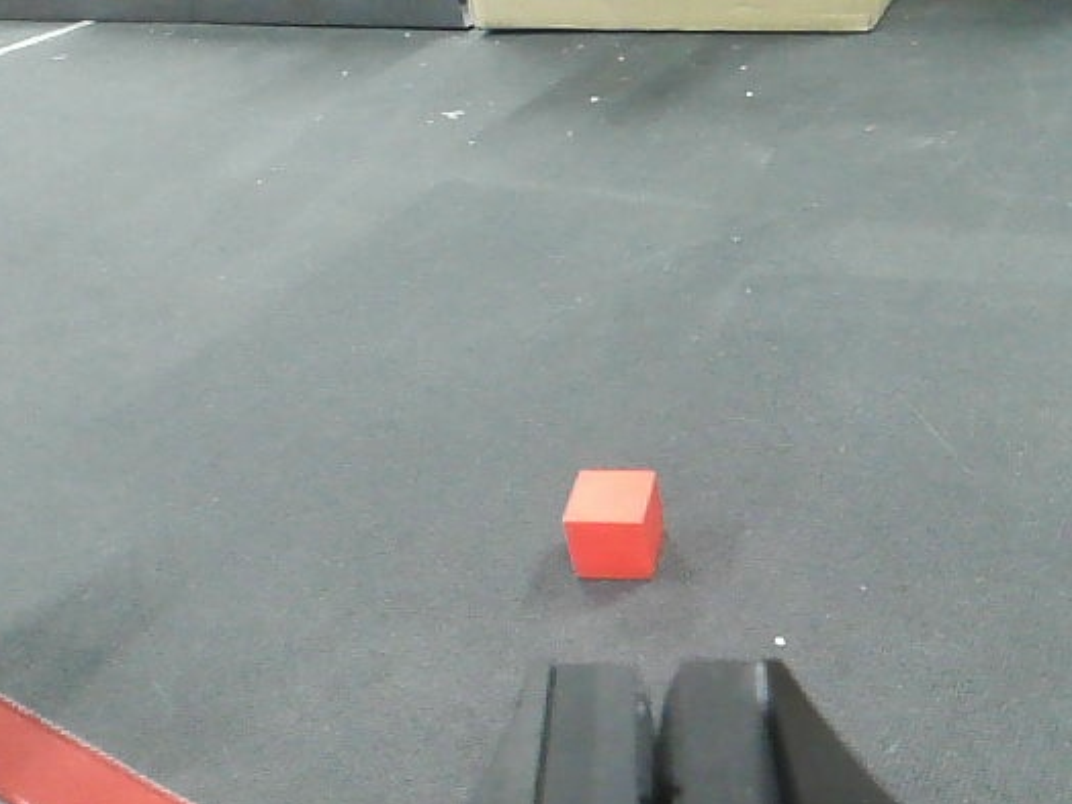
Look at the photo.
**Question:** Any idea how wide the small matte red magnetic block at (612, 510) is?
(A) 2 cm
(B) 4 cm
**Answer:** B

